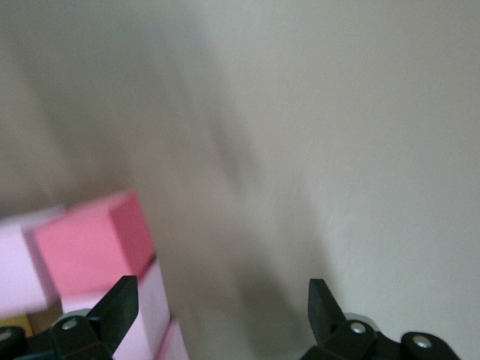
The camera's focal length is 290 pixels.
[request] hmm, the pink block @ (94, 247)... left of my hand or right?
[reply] Left
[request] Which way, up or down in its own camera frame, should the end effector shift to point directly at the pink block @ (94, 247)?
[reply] Up
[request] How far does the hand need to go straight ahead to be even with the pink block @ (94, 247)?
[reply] Around 4.7 cm
